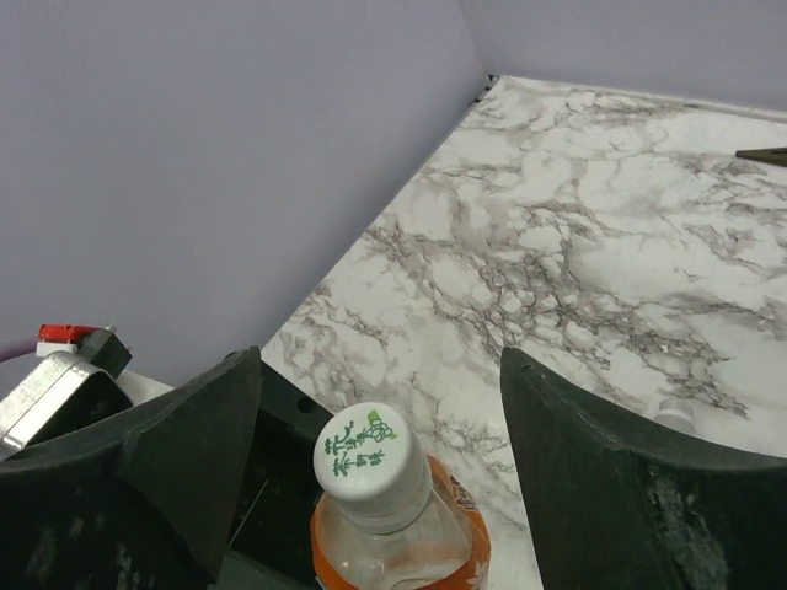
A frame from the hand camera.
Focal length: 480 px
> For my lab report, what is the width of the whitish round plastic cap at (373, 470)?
roughly 0.028 m
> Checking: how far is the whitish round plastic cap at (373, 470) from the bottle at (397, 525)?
It comes to 0.025 m.
